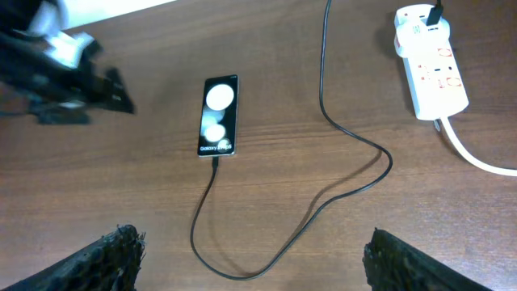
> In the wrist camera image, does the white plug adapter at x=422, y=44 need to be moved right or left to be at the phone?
Left.
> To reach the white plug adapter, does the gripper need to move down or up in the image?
Up.
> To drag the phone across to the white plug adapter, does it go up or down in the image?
Up.
